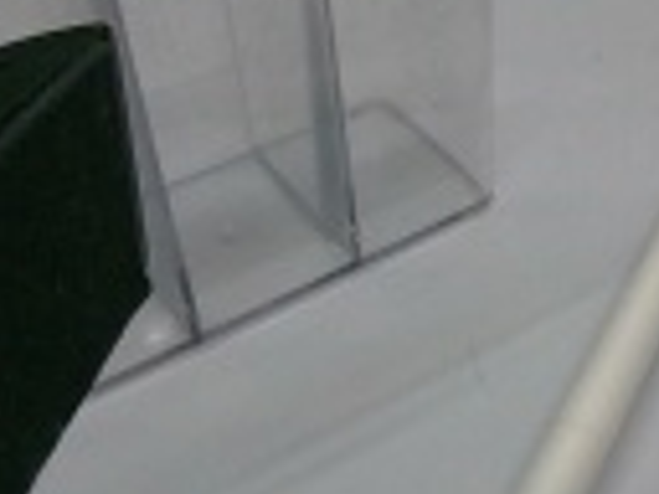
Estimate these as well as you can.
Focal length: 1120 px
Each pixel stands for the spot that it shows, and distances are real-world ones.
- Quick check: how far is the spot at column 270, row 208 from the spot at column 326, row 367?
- ~3.8 cm
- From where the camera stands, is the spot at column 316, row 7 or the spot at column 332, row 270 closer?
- The spot at column 316, row 7
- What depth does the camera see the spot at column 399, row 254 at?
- ~28.2 cm
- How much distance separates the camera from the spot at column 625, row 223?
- ~28.0 cm
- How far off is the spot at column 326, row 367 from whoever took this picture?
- ~25.8 cm
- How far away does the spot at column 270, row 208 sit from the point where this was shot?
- ~25.2 cm
